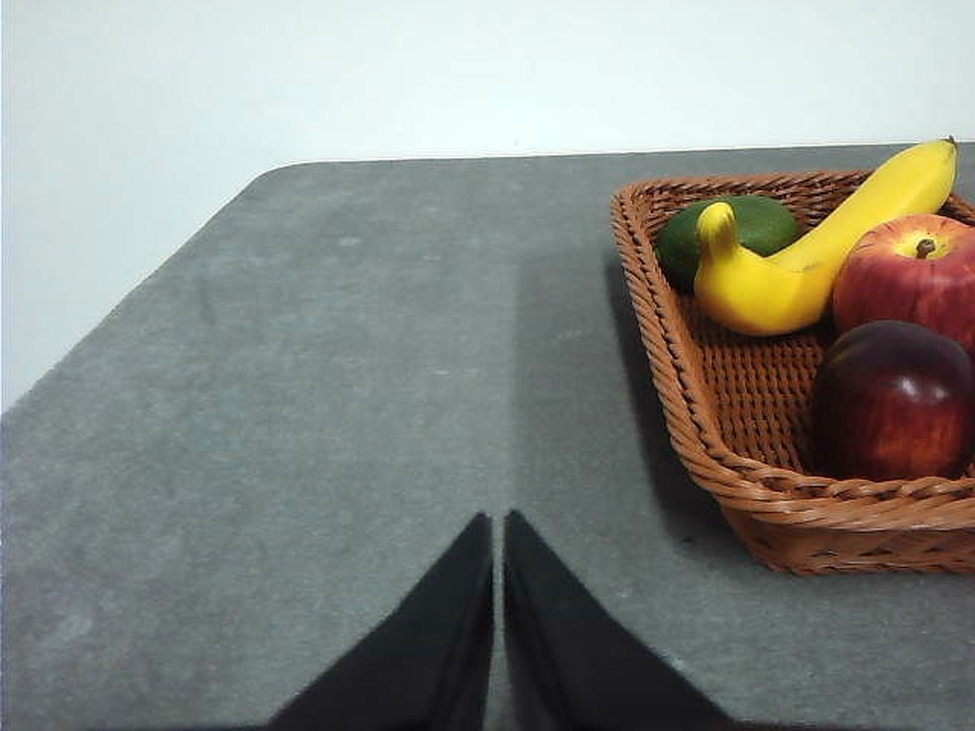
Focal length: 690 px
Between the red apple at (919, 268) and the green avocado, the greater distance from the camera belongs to the green avocado.
